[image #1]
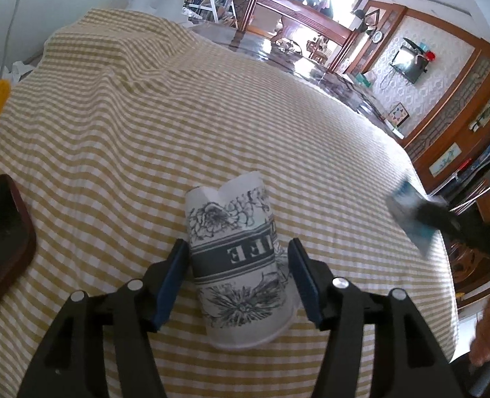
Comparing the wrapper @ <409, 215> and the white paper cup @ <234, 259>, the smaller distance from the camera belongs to the white paper cup.
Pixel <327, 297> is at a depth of 7.2cm.
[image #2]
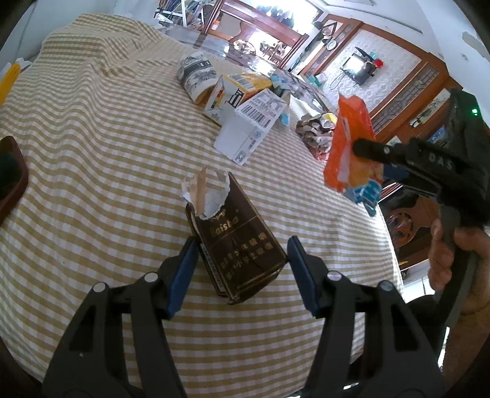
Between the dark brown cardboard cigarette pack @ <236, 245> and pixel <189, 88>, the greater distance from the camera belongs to pixel <189, 88>.
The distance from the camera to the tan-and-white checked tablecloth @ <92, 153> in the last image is 11.7cm.
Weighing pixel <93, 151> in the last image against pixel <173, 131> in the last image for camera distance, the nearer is pixel <93, 151> in the last image.
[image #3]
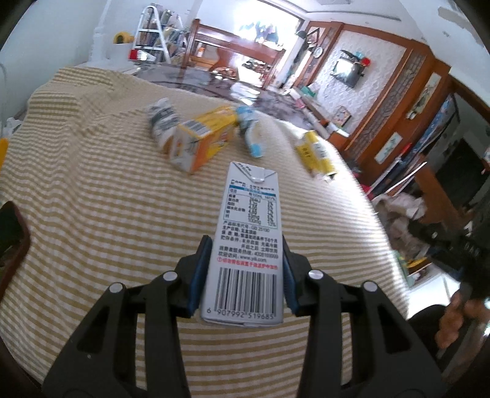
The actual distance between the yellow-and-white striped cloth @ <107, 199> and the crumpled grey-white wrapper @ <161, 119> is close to 13.1cm.
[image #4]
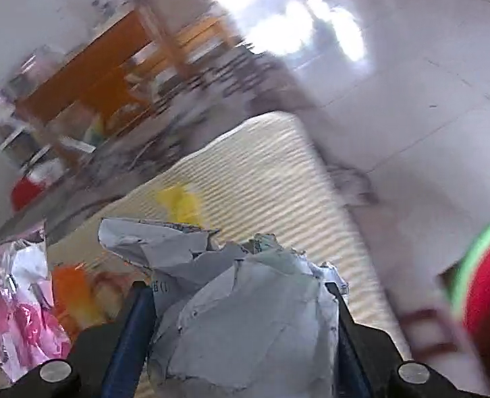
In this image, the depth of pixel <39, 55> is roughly 174.6cm.
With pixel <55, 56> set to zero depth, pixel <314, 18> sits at 101.3cm.
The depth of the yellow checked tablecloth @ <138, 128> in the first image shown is 16.3cm.
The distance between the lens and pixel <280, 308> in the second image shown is 13.4cm.
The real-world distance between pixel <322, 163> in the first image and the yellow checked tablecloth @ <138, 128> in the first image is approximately 20.0cm.
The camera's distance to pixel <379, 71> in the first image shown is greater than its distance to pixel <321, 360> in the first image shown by 257.5cm.
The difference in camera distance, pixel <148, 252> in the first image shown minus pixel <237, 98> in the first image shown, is -12.9cm.
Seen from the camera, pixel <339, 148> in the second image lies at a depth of 17.4cm.
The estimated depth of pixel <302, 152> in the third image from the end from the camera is 29.8cm.
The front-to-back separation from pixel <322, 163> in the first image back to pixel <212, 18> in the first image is 53.5cm.
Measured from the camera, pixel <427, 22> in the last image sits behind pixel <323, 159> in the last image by 158.5cm.
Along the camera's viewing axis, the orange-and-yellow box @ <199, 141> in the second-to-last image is 19.9cm out.
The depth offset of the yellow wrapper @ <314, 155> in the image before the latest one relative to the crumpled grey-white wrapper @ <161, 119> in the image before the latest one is 13.0cm.
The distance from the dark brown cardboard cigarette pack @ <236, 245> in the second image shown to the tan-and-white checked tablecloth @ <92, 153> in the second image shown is 13.7cm.
